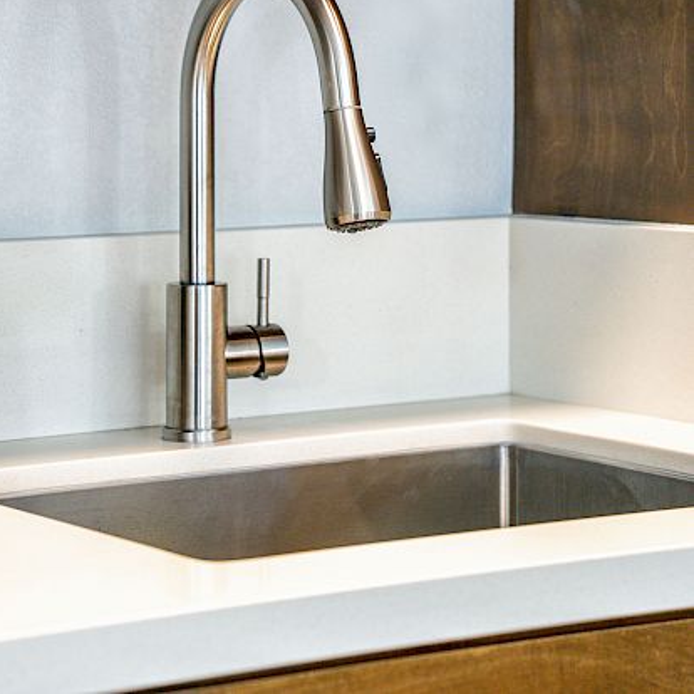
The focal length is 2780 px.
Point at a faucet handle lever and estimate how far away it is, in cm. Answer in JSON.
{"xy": [264, 292], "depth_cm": 225.3}
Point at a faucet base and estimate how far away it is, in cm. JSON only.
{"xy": [195, 435], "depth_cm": 221.9}
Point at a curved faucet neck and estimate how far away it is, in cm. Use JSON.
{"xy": [203, 82], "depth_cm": 220.1}
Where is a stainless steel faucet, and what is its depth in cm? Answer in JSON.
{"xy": [342, 196], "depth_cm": 207.0}
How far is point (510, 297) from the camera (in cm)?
248.3
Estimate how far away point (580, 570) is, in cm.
180.7
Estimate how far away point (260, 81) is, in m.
2.372
